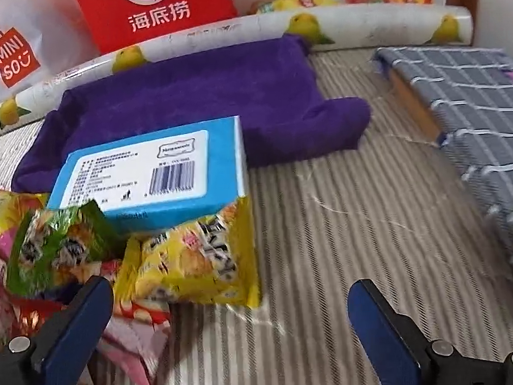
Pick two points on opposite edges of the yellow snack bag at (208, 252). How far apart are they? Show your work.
Real span ≈ 7.8 cm
Opposite edges: (125, 252), (254, 252)
Span in the image = 254 − 125 = 129 px
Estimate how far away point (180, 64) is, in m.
0.402
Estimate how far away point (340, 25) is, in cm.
37.0
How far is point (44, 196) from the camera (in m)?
0.273
